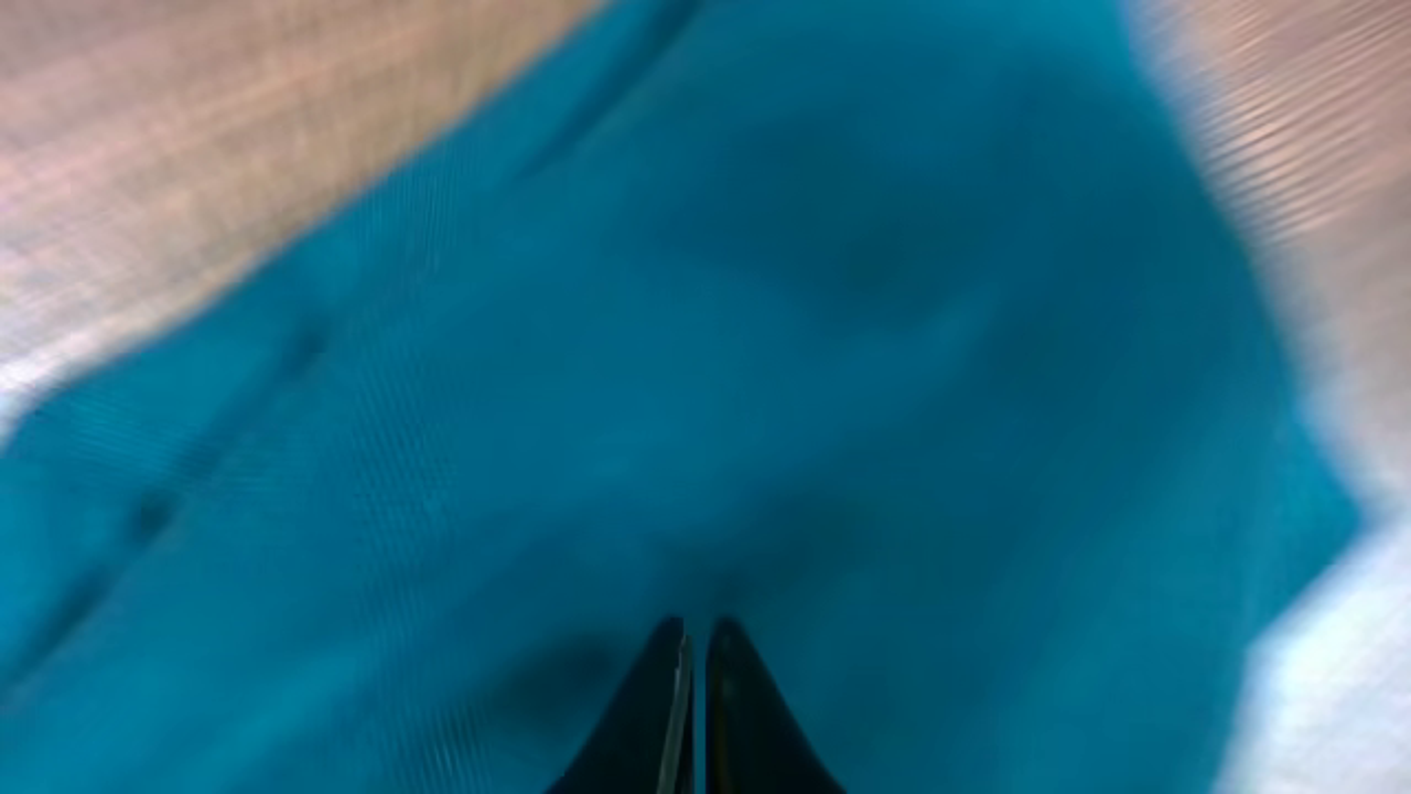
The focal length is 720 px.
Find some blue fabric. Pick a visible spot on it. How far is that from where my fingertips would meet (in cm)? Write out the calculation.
Where the fingertips would meet: at (699, 652), depth ~ 9.5 cm
Blue fabric: at (777, 342), depth ~ 15.8 cm
Ahead = object depth - fingertip depth = 15.8 - 9.5 = 6.3 cm
Right of the fingertips ~ 1.6 cm
Down from the fingertips ~ -4.6 cm
Total distance = sqrt(ahead**2 + right**2 + down**2) = sqrt(6.3**2 + 1.6**2 + (-4.6)**2) = 8.0 cm
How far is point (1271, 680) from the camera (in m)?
0.200
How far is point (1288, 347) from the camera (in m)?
0.202
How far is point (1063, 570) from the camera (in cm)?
18.0
